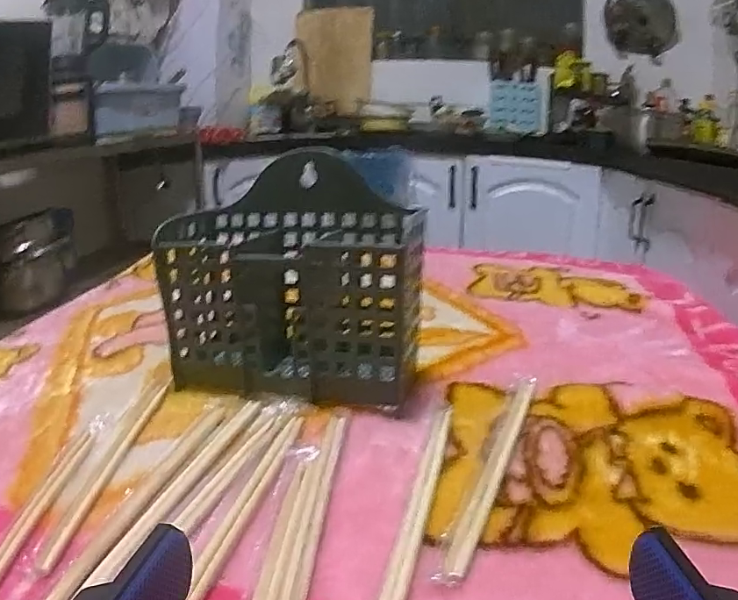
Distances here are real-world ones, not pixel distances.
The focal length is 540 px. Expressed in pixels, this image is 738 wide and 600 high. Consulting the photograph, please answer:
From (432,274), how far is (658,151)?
0.799 m

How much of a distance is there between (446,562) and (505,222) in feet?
4.771

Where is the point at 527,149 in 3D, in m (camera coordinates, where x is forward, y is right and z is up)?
(1.500, 0.455, 0.454)

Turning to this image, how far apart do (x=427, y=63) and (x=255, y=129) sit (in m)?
0.736

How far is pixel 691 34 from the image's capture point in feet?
5.522

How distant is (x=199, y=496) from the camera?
253 millimetres

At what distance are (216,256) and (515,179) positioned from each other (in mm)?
1338

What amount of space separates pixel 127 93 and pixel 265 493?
4.739ft

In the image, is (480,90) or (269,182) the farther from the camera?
(480,90)

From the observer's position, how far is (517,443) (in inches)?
11.83

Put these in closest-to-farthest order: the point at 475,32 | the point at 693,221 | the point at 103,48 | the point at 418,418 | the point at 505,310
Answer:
the point at 418,418 → the point at 505,310 → the point at 693,221 → the point at 103,48 → the point at 475,32

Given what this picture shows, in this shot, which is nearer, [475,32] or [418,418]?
[418,418]

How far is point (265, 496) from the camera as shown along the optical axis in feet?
0.844

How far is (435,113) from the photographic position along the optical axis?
1.981 m

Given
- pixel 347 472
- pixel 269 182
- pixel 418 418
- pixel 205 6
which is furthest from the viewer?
pixel 205 6

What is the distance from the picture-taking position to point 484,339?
45.9 centimetres

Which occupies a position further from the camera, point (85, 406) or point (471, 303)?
point (471, 303)

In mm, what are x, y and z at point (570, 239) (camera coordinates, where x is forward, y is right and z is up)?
(1534, 598, 196)

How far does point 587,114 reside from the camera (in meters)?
1.794

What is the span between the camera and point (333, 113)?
81.60 inches

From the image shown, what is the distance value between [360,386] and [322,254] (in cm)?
8.8

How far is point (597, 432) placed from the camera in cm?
30.9

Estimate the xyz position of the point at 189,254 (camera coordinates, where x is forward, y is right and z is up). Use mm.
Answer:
(351, -121, 33)
